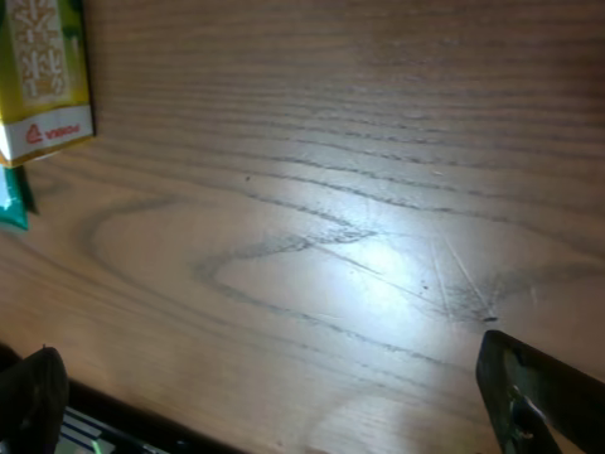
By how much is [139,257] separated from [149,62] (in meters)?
0.12

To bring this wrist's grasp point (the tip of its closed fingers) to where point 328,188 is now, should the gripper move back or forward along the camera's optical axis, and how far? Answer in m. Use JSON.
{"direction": "forward", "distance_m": 0.092}

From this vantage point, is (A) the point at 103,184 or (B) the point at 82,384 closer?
(A) the point at 103,184

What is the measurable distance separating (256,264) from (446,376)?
0.11 meters

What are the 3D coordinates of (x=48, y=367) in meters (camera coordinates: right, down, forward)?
(-0.055, 0.031, 0.084)

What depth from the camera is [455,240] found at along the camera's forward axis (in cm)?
17.7

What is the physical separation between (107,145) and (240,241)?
94 millimetres

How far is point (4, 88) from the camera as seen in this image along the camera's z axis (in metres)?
0.16

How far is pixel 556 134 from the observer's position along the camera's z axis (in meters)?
0.15

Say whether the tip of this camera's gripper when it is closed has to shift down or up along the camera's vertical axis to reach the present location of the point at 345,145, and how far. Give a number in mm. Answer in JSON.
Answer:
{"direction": "up", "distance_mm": 69}

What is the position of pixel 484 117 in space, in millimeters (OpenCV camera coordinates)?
(65, -39, 154)

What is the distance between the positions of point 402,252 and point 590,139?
7.8 centimetres

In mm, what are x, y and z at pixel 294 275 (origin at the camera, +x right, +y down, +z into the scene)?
(-5, 25, 214)

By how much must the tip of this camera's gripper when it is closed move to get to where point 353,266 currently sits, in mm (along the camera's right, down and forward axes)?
(34, -16, 104)

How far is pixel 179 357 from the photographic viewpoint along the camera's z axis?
278mm

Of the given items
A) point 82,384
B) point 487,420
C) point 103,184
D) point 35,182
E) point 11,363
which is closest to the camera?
point 487,420

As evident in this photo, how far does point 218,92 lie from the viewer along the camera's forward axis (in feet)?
0.61

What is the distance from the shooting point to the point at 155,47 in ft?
0.61

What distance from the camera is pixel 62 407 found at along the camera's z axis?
0.09 meters

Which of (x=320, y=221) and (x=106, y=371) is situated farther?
(x=106, y=371)

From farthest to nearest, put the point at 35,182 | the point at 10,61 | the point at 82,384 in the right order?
the point at 82,384 → the point at 35,182 → the point at 10,61

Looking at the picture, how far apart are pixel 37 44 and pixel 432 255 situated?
7.83 inches

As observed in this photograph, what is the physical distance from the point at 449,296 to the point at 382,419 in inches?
3.60

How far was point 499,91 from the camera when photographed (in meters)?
0.15

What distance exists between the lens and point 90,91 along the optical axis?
0.687 feet

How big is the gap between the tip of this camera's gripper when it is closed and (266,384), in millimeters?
175

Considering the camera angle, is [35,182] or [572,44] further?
[35,182]
